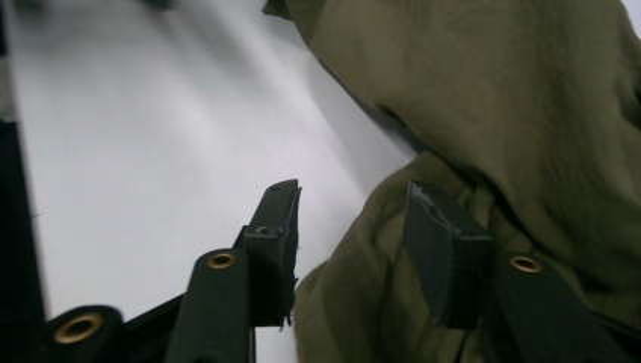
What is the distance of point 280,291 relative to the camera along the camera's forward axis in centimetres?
7.1

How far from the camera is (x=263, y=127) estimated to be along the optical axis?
19.7cm

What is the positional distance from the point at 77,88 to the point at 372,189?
21.3cm

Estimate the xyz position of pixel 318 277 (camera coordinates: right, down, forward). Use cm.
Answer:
(-0.1, 4.0, 13.8)

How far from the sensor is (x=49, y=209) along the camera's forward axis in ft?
0.593

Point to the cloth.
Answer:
[490, 97]

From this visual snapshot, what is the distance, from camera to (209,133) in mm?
198

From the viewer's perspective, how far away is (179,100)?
213mm

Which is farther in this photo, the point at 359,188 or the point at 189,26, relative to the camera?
the point at 189,26

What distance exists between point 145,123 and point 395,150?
0.154 m

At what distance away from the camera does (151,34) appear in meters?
0.249

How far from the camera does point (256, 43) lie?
235mm

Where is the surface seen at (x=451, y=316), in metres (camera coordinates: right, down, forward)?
(0.028, 0.029, 0.070)

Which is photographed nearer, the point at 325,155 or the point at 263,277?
the point at 263,277

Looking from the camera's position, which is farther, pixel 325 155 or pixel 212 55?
pixel 212 55

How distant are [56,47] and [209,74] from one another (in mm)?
131

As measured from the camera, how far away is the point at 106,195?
0.182 m

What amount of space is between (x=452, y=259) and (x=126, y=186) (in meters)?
0.180
